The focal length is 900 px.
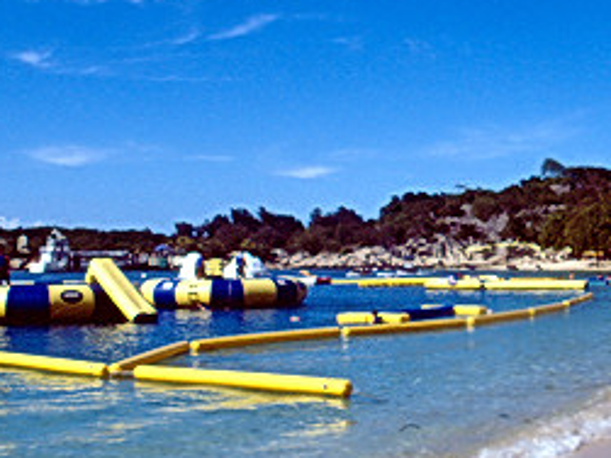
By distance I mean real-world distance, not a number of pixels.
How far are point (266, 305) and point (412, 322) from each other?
10.3m

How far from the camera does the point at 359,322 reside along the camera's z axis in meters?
24.0

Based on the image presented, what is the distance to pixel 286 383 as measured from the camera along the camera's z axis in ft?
42.7

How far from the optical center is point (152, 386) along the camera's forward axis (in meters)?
14.0

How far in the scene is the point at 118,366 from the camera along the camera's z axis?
15.0m

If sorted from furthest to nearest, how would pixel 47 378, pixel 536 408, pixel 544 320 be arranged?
1. pixel 544 320
2. pixel 47 378
3. pixel 536 408

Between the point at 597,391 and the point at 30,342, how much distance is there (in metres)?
15.7

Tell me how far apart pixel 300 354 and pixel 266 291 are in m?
14.5

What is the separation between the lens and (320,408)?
38.8 ft

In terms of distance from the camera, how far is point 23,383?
48.3 feet

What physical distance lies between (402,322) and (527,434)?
47.3 feet

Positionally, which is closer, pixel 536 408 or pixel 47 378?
pixel 536 408

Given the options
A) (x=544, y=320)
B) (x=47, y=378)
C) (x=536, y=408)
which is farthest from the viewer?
(x=544, y=320)

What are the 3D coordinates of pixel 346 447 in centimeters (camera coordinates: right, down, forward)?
(43, 224, 933)

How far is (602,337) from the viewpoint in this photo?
21583 mm

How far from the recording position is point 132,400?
41.4 feet

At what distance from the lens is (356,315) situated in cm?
2468

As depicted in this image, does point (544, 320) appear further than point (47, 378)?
Yes

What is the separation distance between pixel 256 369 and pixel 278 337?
11.6ft

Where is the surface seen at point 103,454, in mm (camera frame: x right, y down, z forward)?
(-2010, 2243, 9059)

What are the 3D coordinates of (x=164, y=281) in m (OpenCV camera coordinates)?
(-5.25, 1.95, 33.72)

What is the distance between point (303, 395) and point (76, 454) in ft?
13.9
